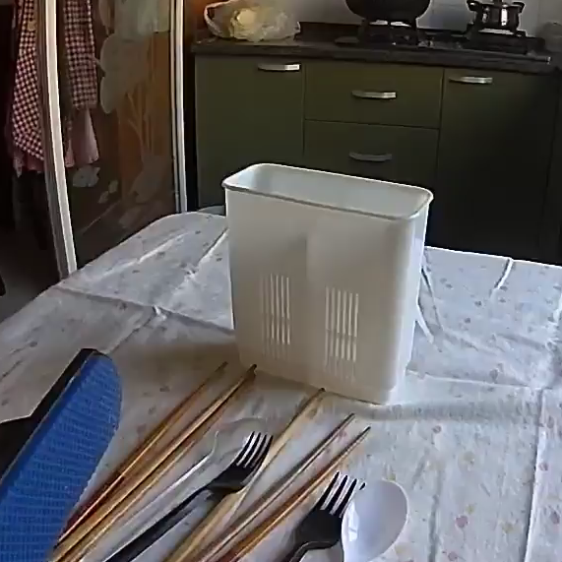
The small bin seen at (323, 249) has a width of 14.1 cm.
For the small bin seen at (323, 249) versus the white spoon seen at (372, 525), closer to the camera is the white spoon.
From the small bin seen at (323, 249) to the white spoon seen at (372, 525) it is 18.5 cm.
